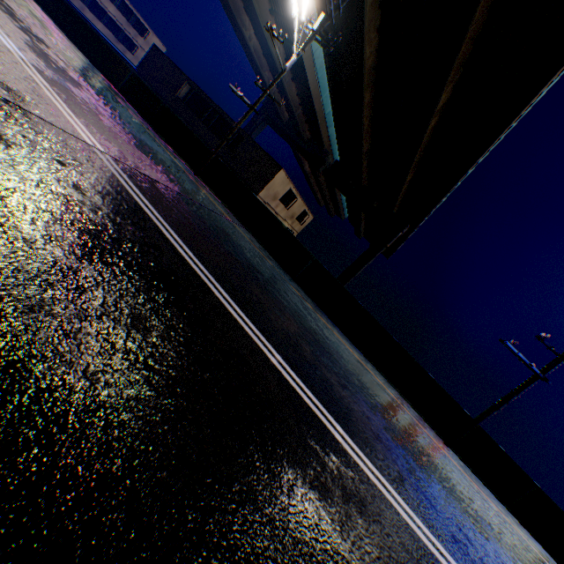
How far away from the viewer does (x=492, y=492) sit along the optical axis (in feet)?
32.8

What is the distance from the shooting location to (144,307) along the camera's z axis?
2.93 meters

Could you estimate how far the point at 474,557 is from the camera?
458 centimetres

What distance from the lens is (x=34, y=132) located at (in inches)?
158

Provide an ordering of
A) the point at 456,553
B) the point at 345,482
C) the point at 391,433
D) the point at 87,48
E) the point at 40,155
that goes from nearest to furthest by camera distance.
the point at 345,482, the point at 40,155, the point at 456,553, the point at 391,433, the point at 87,48

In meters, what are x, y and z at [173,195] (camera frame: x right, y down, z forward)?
(-2.84, -2.27, 7.36)

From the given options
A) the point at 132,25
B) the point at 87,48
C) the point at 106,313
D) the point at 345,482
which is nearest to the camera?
the point at 106,313

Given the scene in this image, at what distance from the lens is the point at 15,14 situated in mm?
9469

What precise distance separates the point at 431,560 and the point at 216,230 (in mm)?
7715

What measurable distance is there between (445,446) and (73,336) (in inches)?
477

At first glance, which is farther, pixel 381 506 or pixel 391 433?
pixel 391 433

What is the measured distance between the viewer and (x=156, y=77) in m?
27.2

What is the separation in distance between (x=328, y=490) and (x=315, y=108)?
42.2 m

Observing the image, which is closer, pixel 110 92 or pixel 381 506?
pixel 381 506

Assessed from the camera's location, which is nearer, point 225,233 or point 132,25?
point 225,233

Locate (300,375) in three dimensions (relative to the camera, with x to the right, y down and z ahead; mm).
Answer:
(303, 1574, 4730)

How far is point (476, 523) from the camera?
19.8 feet

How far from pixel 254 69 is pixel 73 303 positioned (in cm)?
4672

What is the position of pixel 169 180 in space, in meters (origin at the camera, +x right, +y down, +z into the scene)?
(-3.34, -3.03, 8.38)

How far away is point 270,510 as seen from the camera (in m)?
2.21

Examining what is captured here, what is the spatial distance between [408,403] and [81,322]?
11.6m

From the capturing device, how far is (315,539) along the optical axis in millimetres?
2338

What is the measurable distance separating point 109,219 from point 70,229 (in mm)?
861
